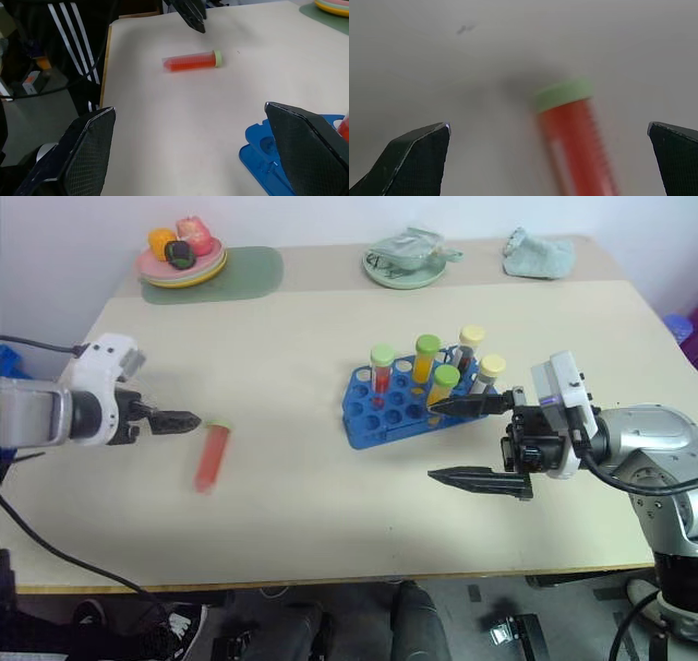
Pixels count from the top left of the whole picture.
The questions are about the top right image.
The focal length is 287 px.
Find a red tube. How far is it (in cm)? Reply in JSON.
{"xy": [582, 176], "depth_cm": 15.4}
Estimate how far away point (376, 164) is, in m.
0.07
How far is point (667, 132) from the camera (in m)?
0.09
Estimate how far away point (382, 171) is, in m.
0.07
